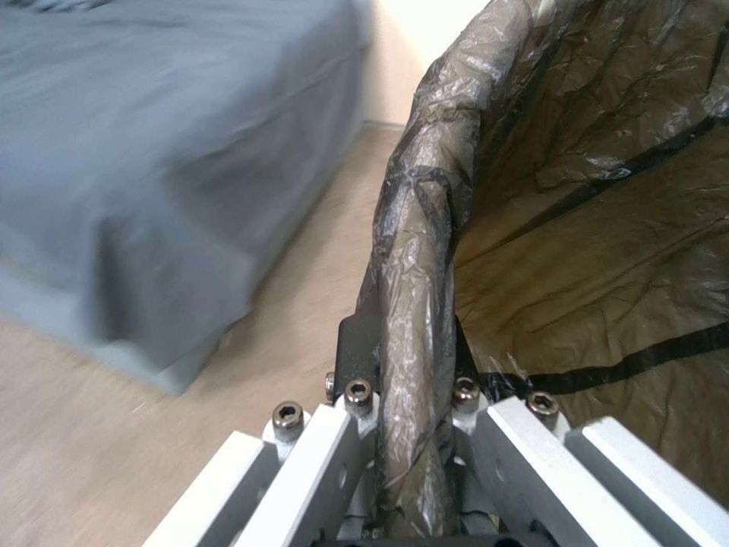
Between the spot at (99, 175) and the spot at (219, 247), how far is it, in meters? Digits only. 0.132
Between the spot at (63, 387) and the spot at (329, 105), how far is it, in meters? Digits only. 0.567
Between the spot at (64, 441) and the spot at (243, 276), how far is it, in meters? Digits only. 0.305
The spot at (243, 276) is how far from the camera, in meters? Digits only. 0.481
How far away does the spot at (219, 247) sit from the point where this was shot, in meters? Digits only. 0.448
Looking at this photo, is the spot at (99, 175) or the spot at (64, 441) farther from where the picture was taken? spot at (64, 441)
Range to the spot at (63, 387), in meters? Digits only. 0.554
